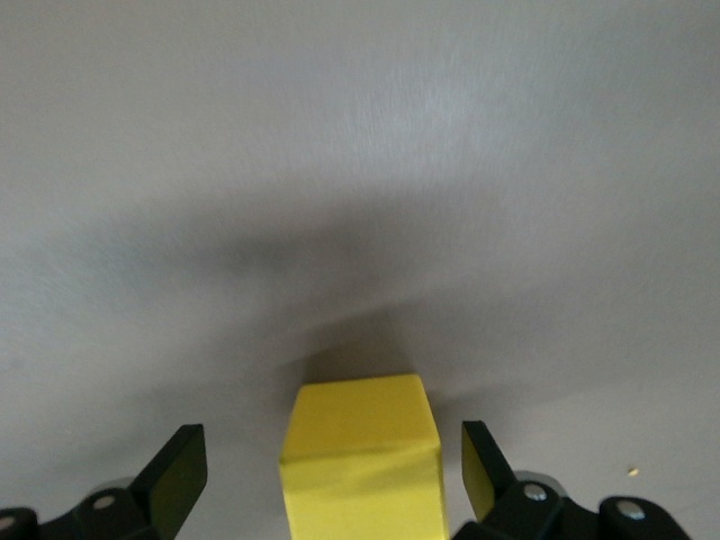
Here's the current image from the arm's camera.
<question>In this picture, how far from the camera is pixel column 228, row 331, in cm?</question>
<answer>16.4</answer>
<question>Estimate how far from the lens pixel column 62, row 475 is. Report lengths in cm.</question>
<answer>17.6</answer>
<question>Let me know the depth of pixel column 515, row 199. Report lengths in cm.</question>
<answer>15.5</answer>
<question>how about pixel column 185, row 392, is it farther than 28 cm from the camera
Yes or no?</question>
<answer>no</answer>
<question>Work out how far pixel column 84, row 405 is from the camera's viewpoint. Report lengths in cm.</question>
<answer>17.0</answer>
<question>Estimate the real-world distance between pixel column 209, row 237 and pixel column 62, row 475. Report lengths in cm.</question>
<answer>11.8</answer>
